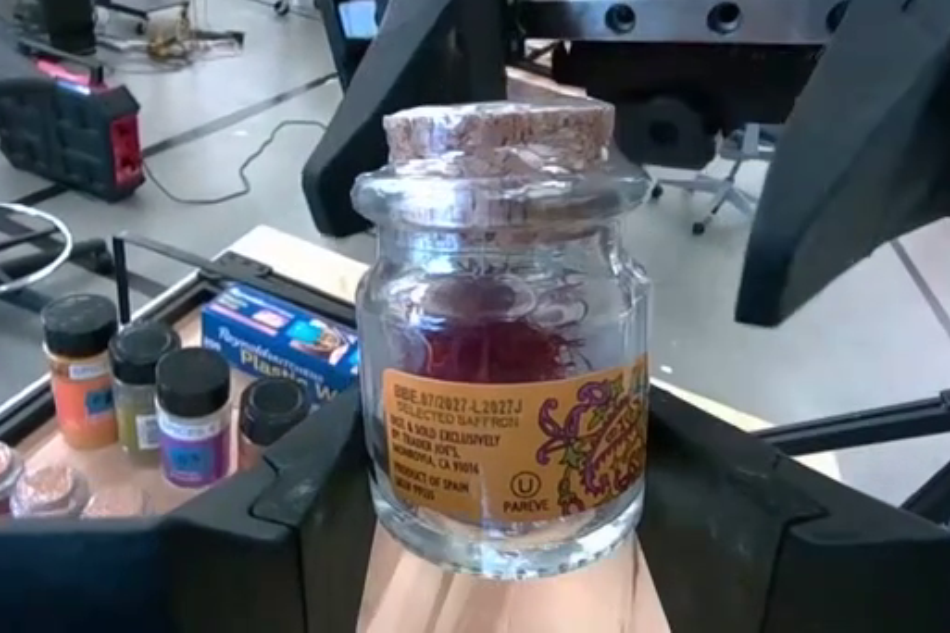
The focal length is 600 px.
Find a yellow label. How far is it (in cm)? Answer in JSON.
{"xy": [519, 450], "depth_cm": 6.9}
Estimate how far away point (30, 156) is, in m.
2.17
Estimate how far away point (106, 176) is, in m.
2.10
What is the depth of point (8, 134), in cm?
215.1
